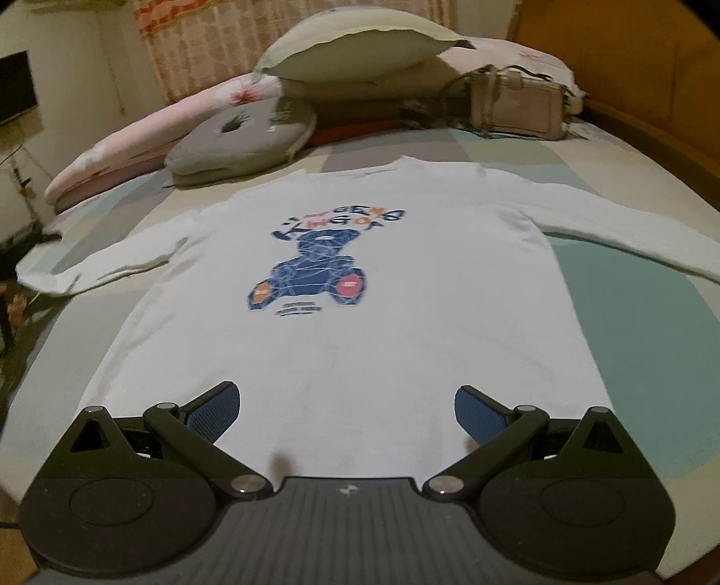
Relative to the spot at pixel <467, 438>, the spot at pixel <308, 121> is further back by 44.8 centimetres.
The distance between the camera and the spot at pixel <537, 170> comes out to 41.3 centimetres.
Between the spot at pixel <188, 448> and the spot at pixel <166, 219>, the one that lies farther from the camera is the spot at pixel <166, 219>.
The spot at pixel <483, 191> sits 36.3 centimetres from the camera.
The camera is separated from the spot at pixel <218, 265> by 33.7 centimetres.
